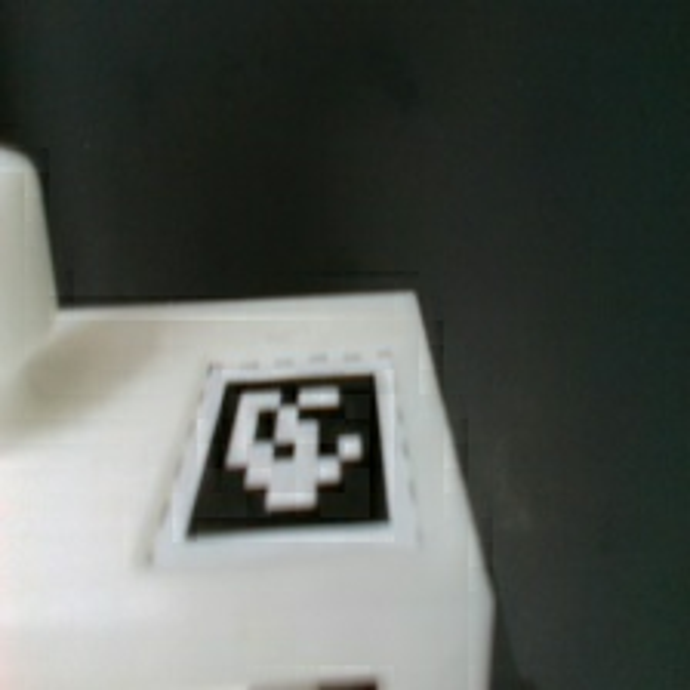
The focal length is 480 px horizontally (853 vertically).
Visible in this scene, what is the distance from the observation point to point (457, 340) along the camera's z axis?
14.2 cm

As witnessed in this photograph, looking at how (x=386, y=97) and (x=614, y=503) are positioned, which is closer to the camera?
(x=386, y=97)

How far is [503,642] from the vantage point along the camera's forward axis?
167 mm

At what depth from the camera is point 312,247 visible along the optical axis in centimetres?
13.5

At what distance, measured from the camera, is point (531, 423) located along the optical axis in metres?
0.149

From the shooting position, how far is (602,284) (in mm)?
140

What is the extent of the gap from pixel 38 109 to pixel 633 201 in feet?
0.519

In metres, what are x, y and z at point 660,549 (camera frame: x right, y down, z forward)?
(0.102, 0.039, 0.160)

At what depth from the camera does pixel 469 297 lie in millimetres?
139

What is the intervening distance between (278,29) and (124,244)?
5.3 cm

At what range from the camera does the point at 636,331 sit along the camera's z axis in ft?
0.470

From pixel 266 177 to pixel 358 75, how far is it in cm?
2.9

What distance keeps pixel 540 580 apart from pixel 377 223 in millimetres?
89

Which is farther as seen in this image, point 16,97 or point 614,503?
point 614,503

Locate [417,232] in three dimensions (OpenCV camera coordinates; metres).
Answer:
(0.019, -0.017, 0.135)

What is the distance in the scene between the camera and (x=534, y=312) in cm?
14.1

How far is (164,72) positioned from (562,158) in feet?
0.344

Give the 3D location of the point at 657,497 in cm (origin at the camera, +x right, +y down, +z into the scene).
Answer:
(9.8, 2.8, 15.6)

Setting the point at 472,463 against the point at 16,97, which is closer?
the point at 16,97

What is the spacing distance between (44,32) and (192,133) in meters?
0.037

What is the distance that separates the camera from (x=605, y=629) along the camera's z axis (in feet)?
0.548
